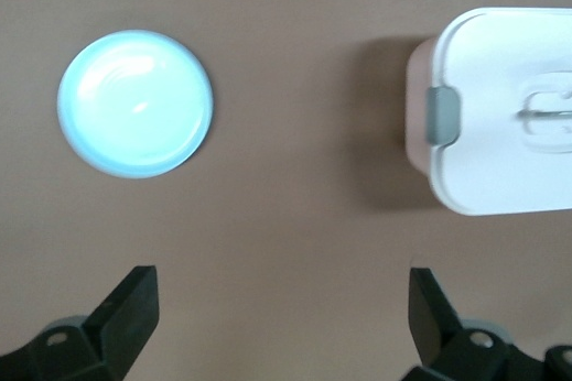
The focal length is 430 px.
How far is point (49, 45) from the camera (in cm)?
53.3
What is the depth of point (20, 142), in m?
0.541
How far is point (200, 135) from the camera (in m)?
0.569
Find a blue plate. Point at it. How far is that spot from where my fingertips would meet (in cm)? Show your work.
Where the fingertips would meet: pixel (283, 291), depth ≈ 16.4 cm
Blue plate: pixel (136, 97), depth ≈ 55.1 cm
Forward = object depth - fingertip depth = 55.1 - 16.4 = 38.7 cm
Right of the fingertips ≈ -21.4 cm
Down from the fingertips ≈ -10.5 cm
Straight-line distance = √(forward² + right² + down²) = √(38.7² + (-21.4)² + (-10.5)²) = 45.5 cm
